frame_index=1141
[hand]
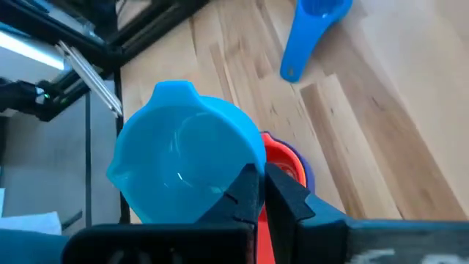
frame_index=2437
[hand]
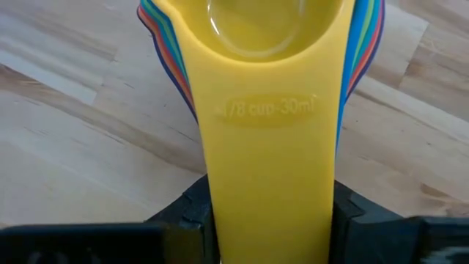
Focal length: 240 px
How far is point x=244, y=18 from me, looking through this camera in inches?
2.7

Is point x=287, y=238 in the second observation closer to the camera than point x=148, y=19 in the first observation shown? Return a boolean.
true

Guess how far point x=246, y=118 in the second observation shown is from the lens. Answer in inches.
2.4

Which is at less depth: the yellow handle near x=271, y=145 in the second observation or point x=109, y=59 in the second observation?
yellow handle near x=271, y=145 in the second observation

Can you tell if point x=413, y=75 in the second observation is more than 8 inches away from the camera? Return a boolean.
false

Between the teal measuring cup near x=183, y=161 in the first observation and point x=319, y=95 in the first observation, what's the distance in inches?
7.7

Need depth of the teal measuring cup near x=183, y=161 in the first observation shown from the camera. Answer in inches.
5.3

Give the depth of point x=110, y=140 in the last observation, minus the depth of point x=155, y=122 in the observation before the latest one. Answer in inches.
1.4

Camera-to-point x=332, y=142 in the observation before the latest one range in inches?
10.1

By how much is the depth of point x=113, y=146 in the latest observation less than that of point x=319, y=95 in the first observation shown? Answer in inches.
4.9

